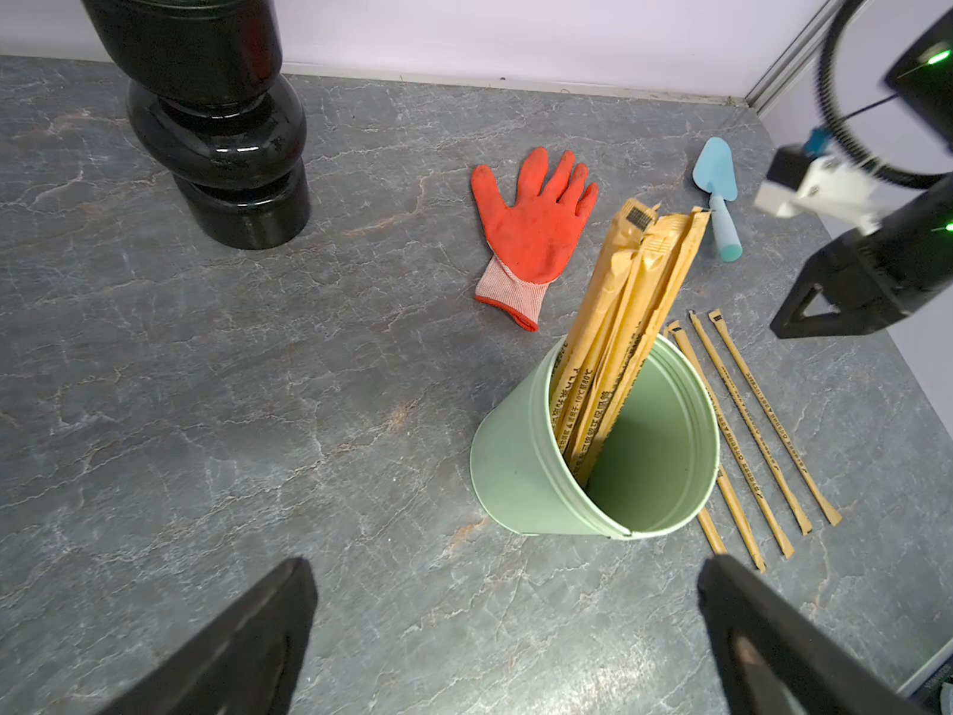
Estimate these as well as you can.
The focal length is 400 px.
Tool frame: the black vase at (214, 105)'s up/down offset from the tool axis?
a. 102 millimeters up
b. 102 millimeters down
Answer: a
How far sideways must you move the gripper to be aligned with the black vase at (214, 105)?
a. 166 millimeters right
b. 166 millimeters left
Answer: b
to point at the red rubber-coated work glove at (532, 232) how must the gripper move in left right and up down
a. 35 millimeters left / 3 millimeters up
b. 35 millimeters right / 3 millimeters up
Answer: b
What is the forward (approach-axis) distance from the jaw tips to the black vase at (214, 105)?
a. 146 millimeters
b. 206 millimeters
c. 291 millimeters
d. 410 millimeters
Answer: b
